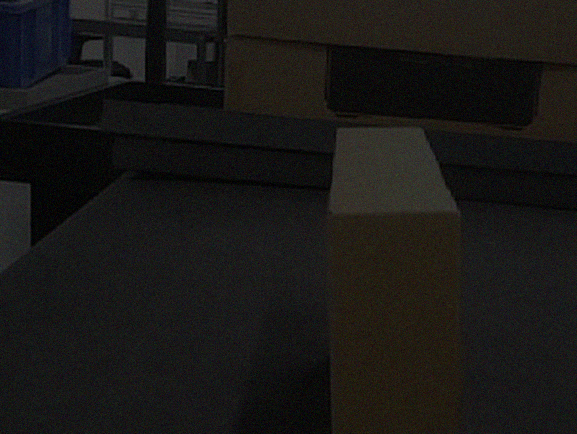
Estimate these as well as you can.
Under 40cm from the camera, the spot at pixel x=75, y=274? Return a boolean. False
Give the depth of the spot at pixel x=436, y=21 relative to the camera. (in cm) Approx. 102.5cm
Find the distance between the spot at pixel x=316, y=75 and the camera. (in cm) Approx. 105.4cm
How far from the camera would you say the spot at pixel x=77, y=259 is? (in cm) Approx. 78.6cm
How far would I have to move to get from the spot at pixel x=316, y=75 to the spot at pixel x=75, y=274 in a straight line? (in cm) Approx. 41.7cm
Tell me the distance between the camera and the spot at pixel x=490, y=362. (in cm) Approx. 61.5cm
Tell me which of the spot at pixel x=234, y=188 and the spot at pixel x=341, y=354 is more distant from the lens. The spot at pixel x=234, y=188
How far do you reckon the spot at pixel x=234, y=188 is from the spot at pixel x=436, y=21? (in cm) Approx. 29.0cm
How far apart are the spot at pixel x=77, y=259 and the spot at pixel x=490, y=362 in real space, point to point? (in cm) Approx. 35.5cm
